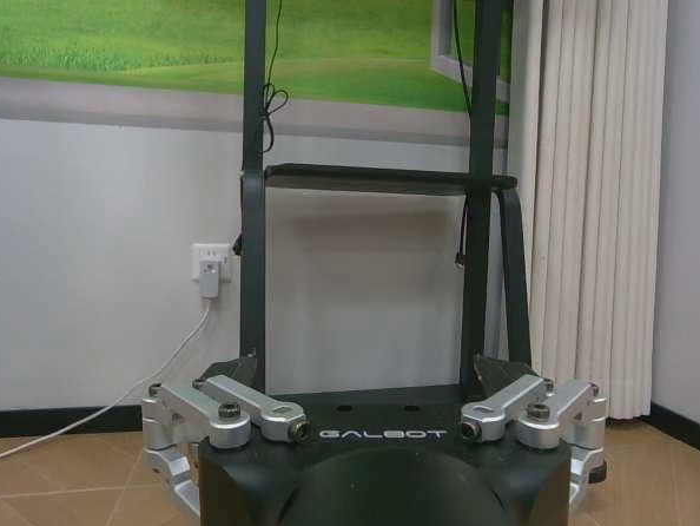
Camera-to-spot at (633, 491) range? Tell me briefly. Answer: Around 87.8 centimeters.
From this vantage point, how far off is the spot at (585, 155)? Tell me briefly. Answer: The camera is 106.0 centimeters from the spot at (585, 155).
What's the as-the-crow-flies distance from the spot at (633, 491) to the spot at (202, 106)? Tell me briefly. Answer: That's roughly 117.1 centimeters.
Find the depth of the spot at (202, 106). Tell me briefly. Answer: 100.6 centimeters, roughly.
